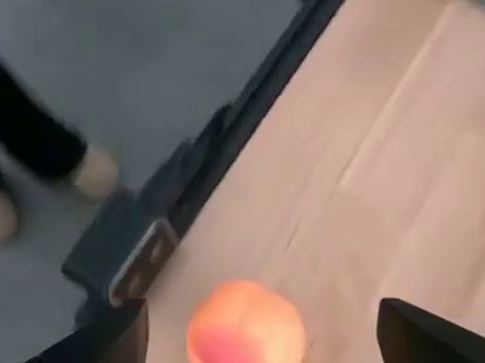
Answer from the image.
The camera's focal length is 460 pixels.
**Before approaching the small round peach-orange toy fruit near column 246, row 328, how far must I move horizontally and vertically to be lined up? I need it in inches. Roughly is fine. Tell me briefly.**
I'd say 0 in to the left and 2 in down.

**What advance is still needed to bring the fingertips level with the small round peach-orange toy fruit near column 246, row 328? I need it in inches. Roughly is fine. Tell me briefly.**
Around 3 in forward.

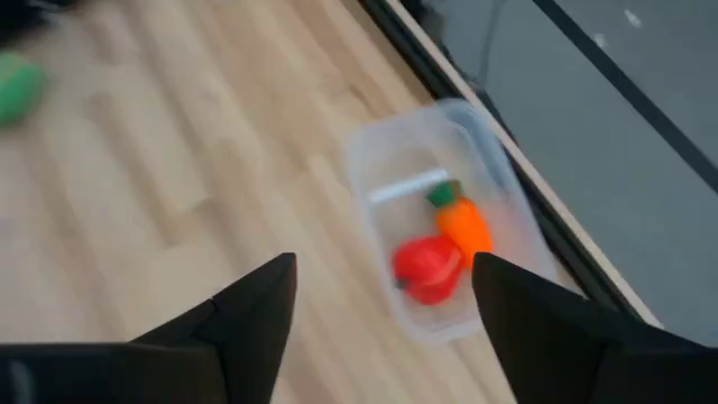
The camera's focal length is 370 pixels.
**What advance is still needed to bring the fingertips level with the carrot near column 460, row 220? I need it in inches. Roughly is fine. Tell me briefly.**
Around 8 in forward.

